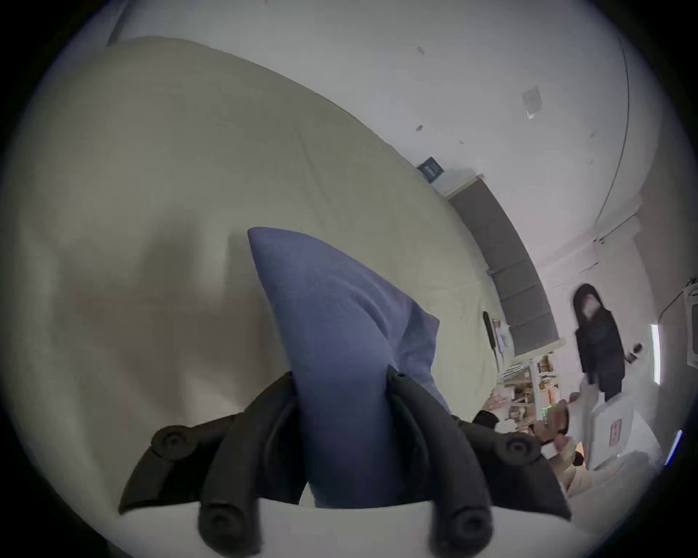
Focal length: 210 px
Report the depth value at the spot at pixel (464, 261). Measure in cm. 76.1
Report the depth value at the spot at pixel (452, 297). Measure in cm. 49.0
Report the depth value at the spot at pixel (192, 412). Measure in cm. 9.1
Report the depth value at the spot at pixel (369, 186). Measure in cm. 41.2
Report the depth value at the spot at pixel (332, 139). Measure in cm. 40.8
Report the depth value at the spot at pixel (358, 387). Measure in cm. 8.9
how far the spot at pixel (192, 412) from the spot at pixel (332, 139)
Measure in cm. 52.8
